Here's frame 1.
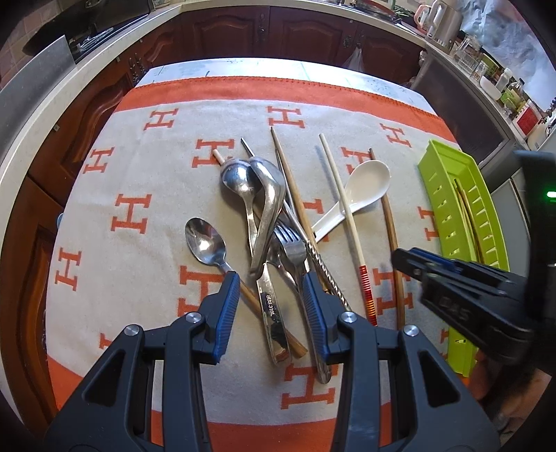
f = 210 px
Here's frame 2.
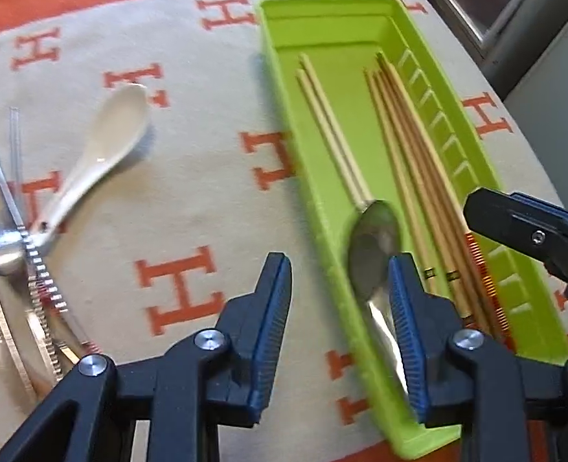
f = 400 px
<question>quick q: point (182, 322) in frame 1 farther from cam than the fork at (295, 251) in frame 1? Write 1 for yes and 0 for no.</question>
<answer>0</answer>
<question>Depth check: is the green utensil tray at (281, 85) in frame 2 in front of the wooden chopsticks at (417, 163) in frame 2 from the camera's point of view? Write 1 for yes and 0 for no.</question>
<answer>1</answer>
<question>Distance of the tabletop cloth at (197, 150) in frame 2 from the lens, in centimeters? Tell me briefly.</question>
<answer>Looks like 25.5 cm.</answer>
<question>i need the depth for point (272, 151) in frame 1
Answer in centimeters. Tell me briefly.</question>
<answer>23.2 cm from the camera.</answer>
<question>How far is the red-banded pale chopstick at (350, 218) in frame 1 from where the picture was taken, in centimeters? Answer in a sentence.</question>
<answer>It's 19.2 cm away.</answer>
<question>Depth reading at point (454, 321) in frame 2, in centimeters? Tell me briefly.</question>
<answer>Somewhere near 8.8 cm.</answer>
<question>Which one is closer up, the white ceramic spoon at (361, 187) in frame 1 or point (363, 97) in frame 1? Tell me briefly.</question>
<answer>The white ceramic spoon at (361, 187) in frame 1, I think.</answer>
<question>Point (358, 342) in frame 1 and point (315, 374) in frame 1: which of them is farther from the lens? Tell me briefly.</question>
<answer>Point (315, 374) in frame 1.</answer>
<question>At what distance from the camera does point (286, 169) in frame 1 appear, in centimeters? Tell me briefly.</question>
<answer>21.8 cm.</answer>
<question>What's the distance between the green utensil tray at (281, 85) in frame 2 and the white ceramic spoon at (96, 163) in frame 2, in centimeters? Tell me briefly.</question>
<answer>Roughly 13.2 cm in a straight line.</answer>
